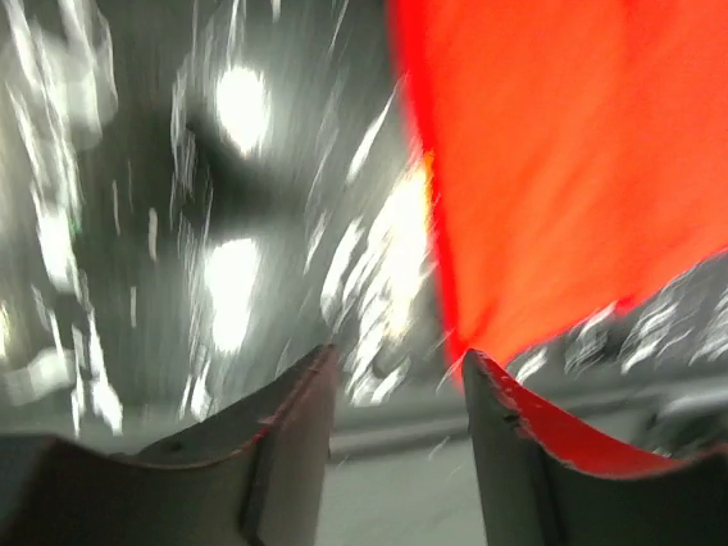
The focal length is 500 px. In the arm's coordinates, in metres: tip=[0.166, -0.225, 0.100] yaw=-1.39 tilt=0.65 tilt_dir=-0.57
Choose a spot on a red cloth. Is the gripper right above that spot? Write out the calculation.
Red cloth: at (597, 122)
Going straight down, the gripper lands at: (309, 271)
Error right in the image ≈ 0.159 m
Error up in the image ≈ 0.061 m
Image right, in the arm's axes = (cos(yaw), sin(yaw)) = (cos(-1.39), sin(-1.39)) = (0.180, -0.984)
Image up, in the arm's axes = (-sin(yaw), cos(yaw)) = (0.984, 0.180)
Move = error right * image right + error up * image up = 0.159 * (0.180, -0.984) + 0.061 * (0.984, 0.180) = (0.089, -0.145) m
New position = tip + move = (0.166, -0.225) + (0.089, -0.145) = (0.255, -0.370) m
Distance to move = sqrt(0.089^2 + (-0.145)^2) = 0.170 m
Lined up (within 0.02 m)? 0.170 >= 0.02, so no
